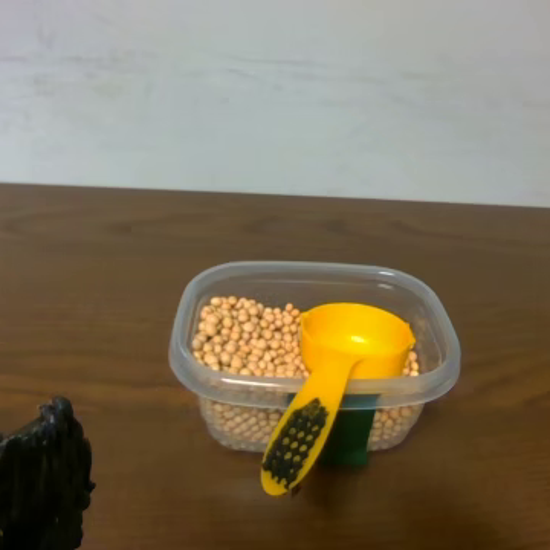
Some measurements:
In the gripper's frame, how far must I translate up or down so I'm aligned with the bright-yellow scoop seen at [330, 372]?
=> Down by 7.5 centimetres.
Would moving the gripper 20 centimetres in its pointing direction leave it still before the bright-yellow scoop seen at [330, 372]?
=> No.
